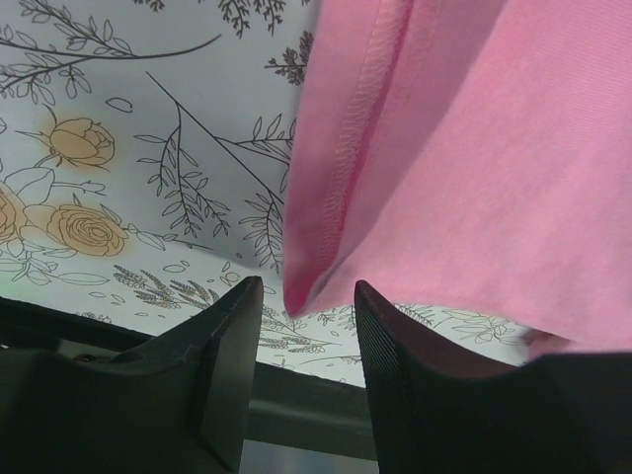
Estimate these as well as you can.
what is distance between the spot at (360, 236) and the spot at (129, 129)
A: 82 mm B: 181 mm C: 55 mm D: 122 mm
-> A
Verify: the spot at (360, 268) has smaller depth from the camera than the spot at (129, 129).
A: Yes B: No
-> B
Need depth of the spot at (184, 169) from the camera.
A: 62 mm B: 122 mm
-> B
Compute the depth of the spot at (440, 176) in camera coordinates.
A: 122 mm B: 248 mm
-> A
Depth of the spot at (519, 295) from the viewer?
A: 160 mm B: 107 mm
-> A
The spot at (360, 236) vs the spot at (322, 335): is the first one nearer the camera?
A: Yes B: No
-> A
